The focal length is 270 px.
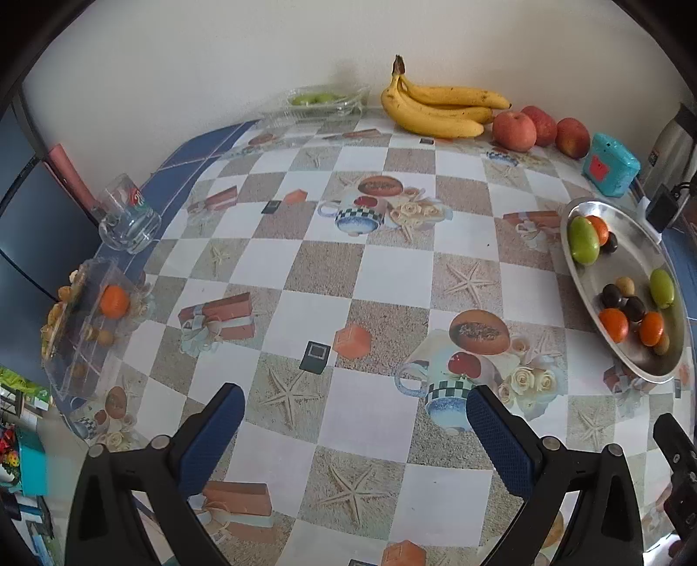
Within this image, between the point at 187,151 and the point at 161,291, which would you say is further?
the point at 187,151

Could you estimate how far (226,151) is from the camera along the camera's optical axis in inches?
16.62

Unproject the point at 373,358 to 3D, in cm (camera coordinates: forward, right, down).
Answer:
(20.4, 1.6, 4.0)

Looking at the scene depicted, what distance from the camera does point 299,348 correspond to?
0.707 feet

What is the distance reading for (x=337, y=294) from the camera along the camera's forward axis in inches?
9.27

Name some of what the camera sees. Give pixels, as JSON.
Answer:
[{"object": "clear compartment tray", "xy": [83, 331]}, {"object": "glass mug", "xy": [129, 218]}]

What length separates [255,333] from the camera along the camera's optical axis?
22.8 centimetres

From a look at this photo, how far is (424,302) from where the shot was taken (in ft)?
0.725

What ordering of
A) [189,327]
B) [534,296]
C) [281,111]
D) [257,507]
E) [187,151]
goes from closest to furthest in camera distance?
[257,507], [534,296], [189,327], [281,111], [187,151]

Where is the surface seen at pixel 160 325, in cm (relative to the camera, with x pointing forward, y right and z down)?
(24.9, -22.0, 2.2)

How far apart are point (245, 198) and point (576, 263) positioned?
420 mm

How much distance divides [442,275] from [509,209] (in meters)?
0.135

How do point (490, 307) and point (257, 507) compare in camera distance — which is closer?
point (257, 507)

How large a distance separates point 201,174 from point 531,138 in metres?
0.550

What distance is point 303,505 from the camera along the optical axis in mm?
155

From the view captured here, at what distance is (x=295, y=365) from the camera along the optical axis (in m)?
0.210

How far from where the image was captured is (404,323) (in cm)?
21.5

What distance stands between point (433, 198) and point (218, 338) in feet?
0.891
